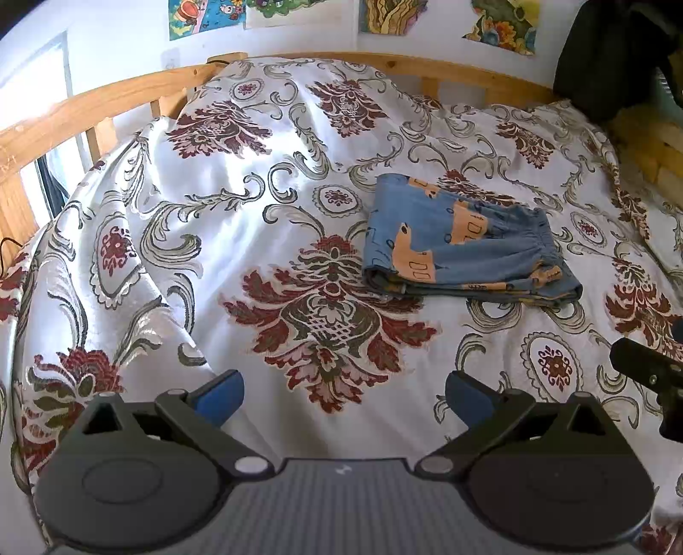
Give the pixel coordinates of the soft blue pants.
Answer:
(463,249)

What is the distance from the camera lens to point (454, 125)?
1.764 feet

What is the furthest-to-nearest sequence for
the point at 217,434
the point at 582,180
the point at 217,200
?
1. the point at 582,180
2. the point at 217,200
3. the point at 217,434

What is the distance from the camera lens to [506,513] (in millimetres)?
40

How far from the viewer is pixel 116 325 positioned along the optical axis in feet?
0.529

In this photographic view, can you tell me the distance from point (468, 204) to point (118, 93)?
518 millimetres

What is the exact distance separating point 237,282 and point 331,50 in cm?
77.9

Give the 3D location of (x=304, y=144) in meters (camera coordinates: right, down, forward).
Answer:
(-0.063, -0.236, 0.449)

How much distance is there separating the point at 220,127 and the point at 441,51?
0.700 metres

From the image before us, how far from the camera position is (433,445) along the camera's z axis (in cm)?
17.8

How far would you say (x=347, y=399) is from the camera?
0.193m

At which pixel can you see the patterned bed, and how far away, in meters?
[170, 264], 0.220 meters

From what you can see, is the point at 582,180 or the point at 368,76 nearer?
the point at 582,180

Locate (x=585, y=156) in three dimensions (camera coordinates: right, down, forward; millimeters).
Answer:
(520, -303, 485)

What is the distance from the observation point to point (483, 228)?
315 millimetres

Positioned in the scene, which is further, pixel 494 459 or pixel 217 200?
pixel 217 200

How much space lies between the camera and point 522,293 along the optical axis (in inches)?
10.42

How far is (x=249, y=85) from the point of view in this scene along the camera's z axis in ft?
1.552

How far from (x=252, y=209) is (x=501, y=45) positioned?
0.895m
